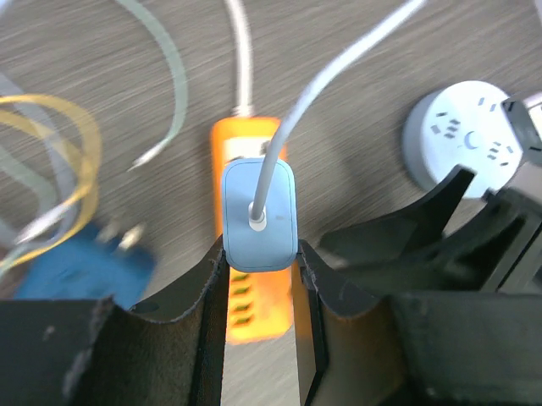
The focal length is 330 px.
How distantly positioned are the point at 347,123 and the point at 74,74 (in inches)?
8.25

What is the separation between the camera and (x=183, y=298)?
0.081m

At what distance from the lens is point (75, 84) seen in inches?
8.99

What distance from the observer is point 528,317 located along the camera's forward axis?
34mm

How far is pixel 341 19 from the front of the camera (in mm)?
278

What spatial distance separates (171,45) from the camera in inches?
9.58

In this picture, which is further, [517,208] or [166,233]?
[166,233]

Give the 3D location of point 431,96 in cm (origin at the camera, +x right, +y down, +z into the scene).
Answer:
(13.9, -9.5, 28.6)

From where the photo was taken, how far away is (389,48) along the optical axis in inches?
11.46

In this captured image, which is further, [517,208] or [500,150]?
[500,150]

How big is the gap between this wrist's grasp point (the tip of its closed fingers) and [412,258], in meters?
0.076

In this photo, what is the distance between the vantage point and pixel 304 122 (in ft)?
0.895

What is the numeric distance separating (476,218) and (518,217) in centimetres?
1.8

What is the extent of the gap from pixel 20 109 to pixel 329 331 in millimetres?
254

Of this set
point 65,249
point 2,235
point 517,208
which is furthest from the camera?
point 2,235

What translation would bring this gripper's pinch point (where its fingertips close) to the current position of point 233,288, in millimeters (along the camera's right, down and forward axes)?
(-23, 40, 82)

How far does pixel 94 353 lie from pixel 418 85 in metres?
0.331

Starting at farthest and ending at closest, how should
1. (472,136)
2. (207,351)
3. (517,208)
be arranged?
(472,136) → (517,208) → (207,351)

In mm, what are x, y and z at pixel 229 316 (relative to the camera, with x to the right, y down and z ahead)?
(-30, 78, 231)

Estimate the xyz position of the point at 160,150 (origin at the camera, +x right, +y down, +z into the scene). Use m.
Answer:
(-0.082, -0.040, 0.244)

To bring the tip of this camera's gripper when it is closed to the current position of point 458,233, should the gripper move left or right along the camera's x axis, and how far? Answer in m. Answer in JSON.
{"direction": "right", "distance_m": 0.090}

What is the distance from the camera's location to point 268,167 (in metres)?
0.108

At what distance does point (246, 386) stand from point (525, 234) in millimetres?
229

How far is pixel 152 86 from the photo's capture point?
0.241m

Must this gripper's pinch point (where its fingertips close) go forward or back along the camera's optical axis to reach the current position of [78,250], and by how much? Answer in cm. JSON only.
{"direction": "forward", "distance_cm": 3.1}

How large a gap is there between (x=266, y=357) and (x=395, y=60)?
0.915 feet

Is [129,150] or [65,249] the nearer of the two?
[65,249]
